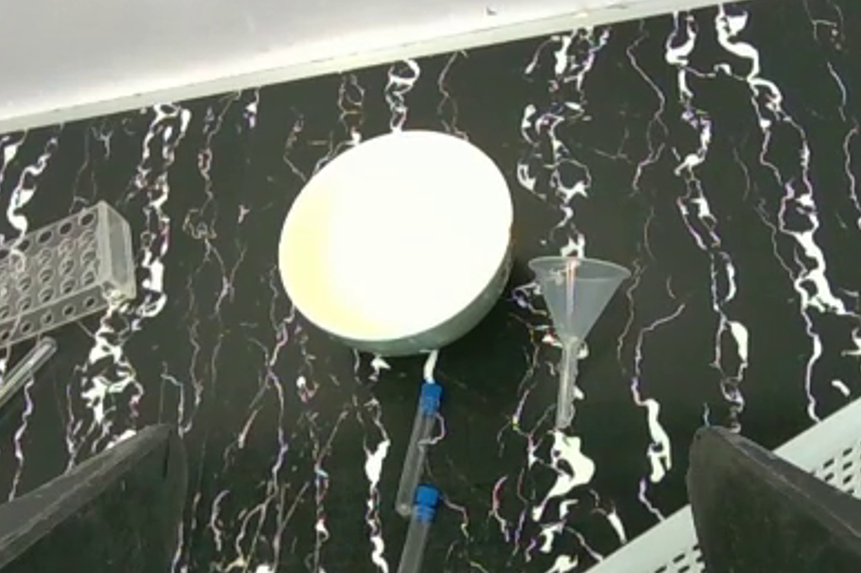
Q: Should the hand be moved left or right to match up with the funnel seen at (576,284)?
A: Right!
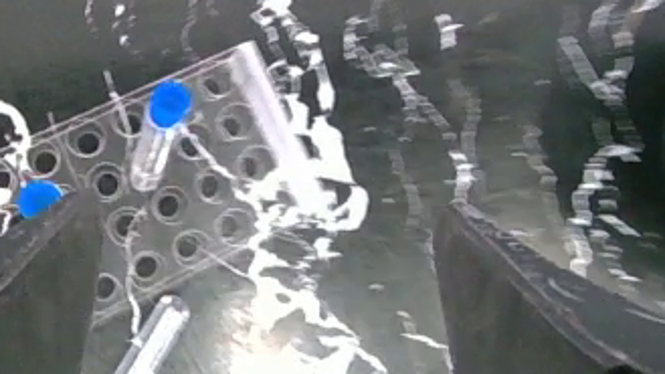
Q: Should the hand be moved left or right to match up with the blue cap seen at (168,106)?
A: Left!
